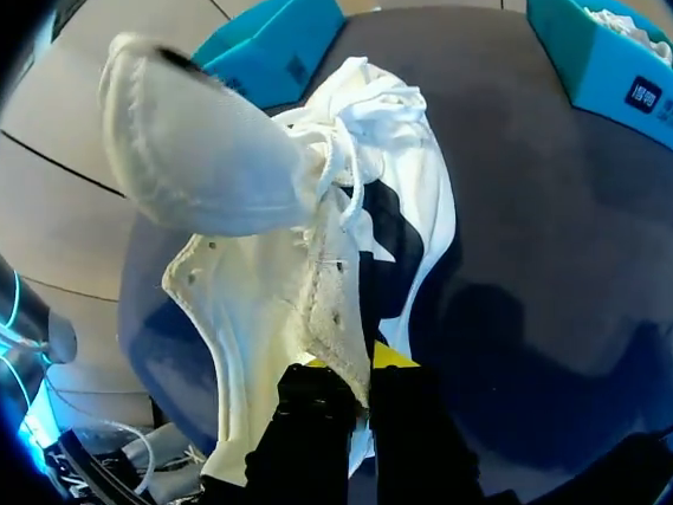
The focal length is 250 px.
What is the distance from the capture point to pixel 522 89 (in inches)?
7.93

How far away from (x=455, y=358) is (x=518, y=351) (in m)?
0.06

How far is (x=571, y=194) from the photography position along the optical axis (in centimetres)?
16.1

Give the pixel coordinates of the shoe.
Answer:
[263,254]

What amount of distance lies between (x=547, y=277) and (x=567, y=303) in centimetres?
3.4

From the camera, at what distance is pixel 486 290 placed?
0.19 metres

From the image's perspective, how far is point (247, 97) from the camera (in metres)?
0.36

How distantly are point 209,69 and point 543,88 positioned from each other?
1.634 feet

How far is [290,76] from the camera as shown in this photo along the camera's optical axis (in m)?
0.31

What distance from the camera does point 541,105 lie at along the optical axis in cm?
18.7

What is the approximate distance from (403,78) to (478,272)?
27.9 centimetres

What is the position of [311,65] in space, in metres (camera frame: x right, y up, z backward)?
(-0.053, 0.325, -0.345)

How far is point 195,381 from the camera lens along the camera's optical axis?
12.53 inches

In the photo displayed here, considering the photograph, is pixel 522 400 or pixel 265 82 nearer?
pixel 522 400

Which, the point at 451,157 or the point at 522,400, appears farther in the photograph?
the point at 451,157

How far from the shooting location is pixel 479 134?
21.8cm

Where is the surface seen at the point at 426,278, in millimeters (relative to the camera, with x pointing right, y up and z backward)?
(81, -24, -214)
